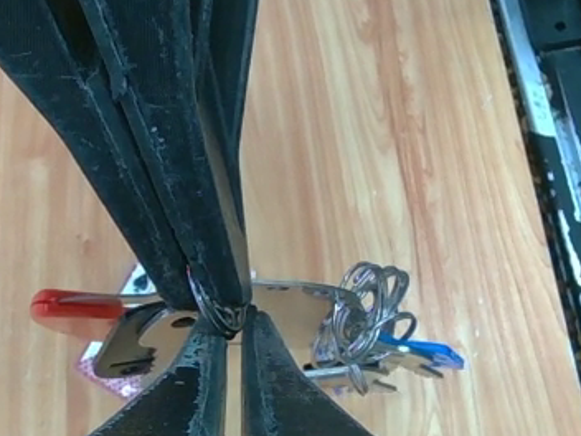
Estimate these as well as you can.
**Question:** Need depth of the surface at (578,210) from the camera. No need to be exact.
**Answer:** About 15 inches.

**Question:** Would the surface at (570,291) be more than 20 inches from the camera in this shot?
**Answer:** No.

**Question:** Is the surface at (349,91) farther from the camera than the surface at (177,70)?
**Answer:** Yes.

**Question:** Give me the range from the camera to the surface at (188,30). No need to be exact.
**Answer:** About 4 inches.

